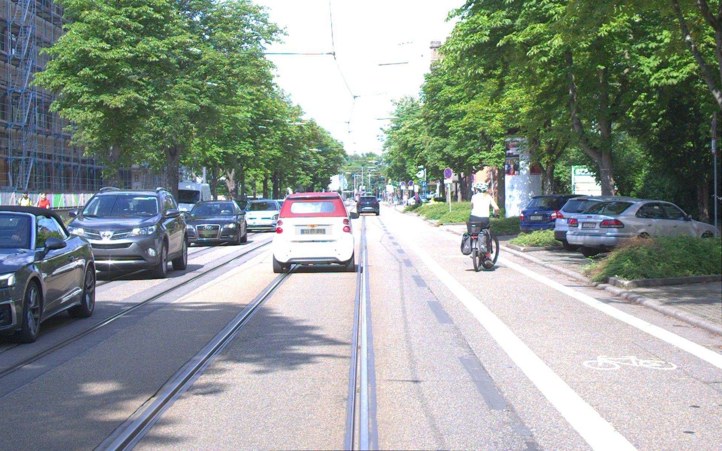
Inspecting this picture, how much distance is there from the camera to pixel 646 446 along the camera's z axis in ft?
26.0

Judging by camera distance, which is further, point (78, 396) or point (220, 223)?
point (220, 223)

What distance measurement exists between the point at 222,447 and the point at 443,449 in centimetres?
134

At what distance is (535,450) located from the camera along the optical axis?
7.83 meters

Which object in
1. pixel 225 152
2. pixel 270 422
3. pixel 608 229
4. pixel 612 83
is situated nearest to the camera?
pixel 270 422

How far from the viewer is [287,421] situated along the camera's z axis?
340 inches

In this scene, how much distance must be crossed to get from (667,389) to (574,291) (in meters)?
10.3

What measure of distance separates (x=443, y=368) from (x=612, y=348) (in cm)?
245

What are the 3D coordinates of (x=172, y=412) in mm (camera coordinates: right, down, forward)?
(-1319, 1343, 9105)

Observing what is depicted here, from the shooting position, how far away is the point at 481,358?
12117 millimetres

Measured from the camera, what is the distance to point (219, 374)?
1095cm

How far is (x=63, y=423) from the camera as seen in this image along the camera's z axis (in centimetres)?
860

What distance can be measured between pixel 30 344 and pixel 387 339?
12.1ft

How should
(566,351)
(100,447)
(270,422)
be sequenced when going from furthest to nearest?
(566,351) → (270,422) → (100,447)

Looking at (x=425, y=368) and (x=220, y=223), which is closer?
(x=425, y=368)

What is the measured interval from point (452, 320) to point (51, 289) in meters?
4.83

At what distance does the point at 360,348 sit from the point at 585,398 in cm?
344

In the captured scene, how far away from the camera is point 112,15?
47.2 metres

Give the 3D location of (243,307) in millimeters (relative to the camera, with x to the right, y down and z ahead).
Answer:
(-1528, 1145, 17085)

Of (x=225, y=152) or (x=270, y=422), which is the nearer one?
(x=270, y=422)

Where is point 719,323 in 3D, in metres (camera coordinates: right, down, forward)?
(4.26, 1.20, 15.18)

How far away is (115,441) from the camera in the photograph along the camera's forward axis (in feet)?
26.3

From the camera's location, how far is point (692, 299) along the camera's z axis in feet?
60.4
